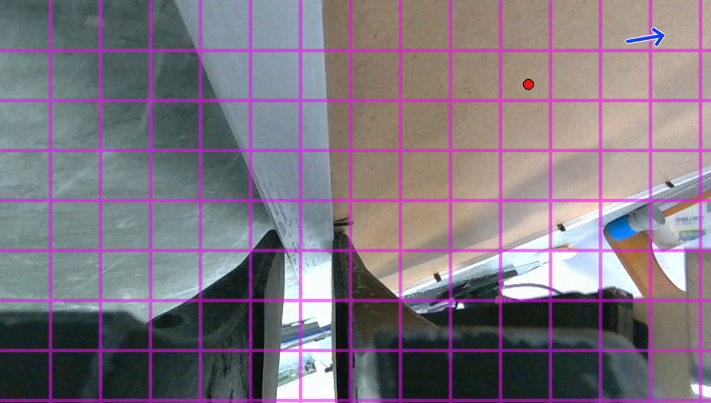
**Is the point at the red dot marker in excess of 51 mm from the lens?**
yes

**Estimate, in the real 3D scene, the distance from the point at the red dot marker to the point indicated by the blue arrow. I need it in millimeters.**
33

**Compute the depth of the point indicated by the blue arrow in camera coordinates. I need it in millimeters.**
100

